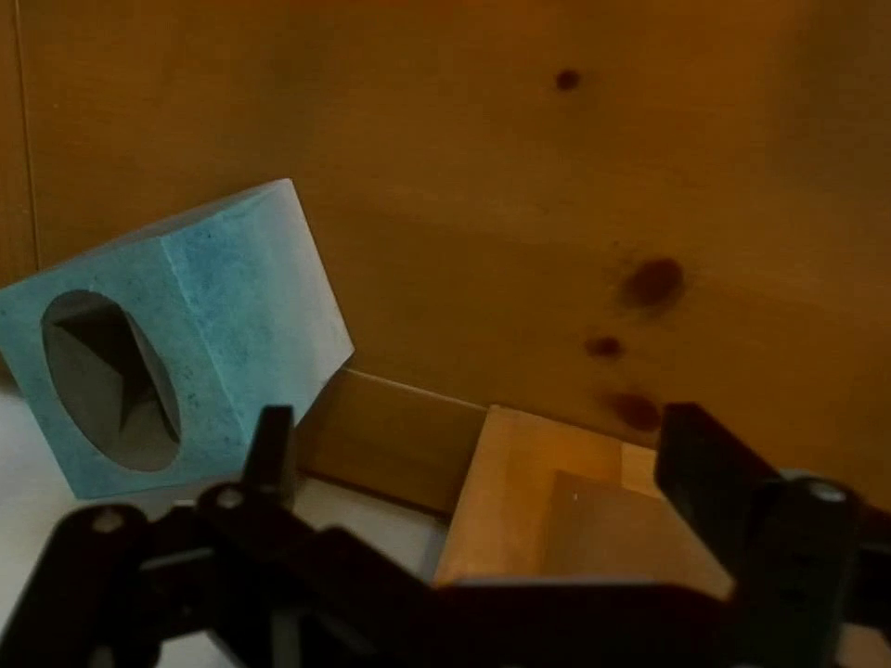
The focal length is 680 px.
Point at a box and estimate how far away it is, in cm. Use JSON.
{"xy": [195, 320], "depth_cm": 27.6}
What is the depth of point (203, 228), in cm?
29.3
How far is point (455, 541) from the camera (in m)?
0.29
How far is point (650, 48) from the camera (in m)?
0.30
